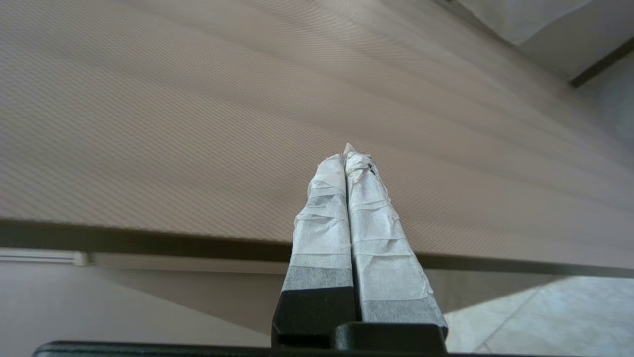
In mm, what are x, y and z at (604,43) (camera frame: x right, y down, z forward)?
(534, -254, 593)

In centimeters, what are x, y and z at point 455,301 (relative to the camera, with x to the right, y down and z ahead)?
(37.3, 33.3, 86.7)

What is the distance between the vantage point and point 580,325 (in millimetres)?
615

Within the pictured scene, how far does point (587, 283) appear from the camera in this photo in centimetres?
61.8

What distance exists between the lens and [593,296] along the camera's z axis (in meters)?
0.606

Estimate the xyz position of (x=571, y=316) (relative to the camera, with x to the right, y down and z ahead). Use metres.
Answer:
(0.504, 0.273, 0.630)

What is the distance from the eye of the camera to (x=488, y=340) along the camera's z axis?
76.8 centimetres

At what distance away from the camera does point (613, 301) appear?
1.899ft

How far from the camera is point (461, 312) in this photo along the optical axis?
846 millimetres

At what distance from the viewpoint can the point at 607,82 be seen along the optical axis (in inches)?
25.57

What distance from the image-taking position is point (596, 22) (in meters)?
0.547

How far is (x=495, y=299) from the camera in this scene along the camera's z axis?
771 millimetres
